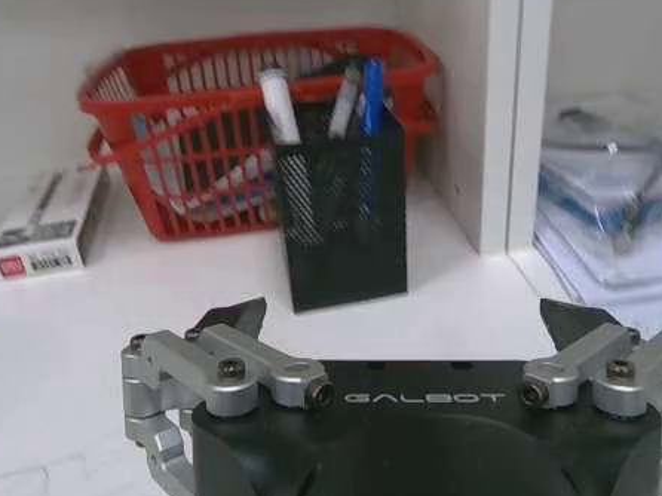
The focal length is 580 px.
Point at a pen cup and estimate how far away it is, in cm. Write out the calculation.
Position in the image: (342, 220)
Opposite edges: (279, 220), (405, 201)
Size in the image = √((405 - 279)² + (220 - 201)²) = 127 px
True size ≈ 7.2 cm
Depth = focal length · true size / size in the image = 580 · 7.2 / 127 = 32.9 cm
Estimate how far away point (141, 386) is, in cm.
15.9
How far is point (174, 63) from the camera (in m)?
0.515
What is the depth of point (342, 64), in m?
0.521
